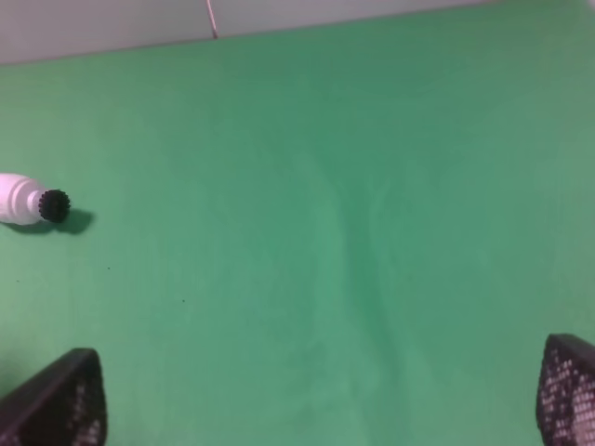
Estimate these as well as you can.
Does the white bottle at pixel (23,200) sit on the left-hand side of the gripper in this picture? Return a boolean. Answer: True
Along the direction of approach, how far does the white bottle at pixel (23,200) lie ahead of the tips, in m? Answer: Roughly 0.328 metres
